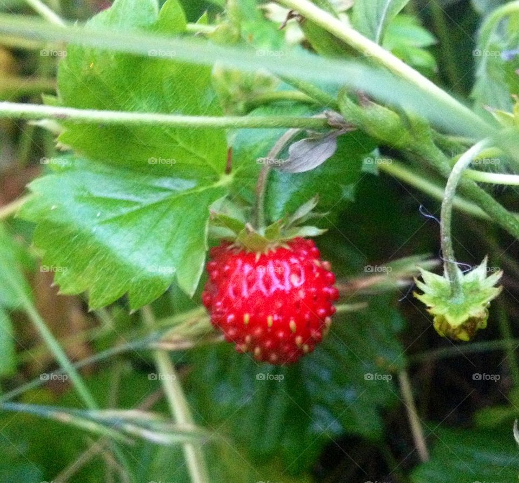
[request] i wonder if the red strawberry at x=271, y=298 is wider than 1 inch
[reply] nope
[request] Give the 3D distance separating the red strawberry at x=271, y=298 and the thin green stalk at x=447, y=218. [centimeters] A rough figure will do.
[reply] 2 centimeters
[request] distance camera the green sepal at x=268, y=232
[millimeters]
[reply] It's roughly 97 millimeters from the lens.
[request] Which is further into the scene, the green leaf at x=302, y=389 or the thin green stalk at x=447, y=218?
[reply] I'd go with the green leaf.
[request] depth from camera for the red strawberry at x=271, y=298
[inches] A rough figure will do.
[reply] I'd estimate 4 inches.
